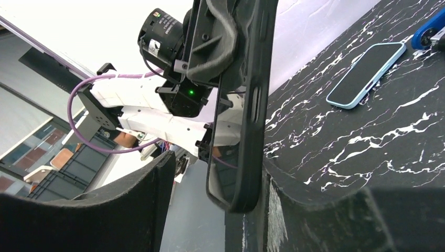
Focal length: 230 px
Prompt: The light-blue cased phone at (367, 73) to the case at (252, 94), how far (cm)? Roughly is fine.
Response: I get 42 cm.

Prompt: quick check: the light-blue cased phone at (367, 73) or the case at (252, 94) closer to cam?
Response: That's the case.

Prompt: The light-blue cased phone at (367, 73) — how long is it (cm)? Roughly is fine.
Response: I'd guess 16 cm.

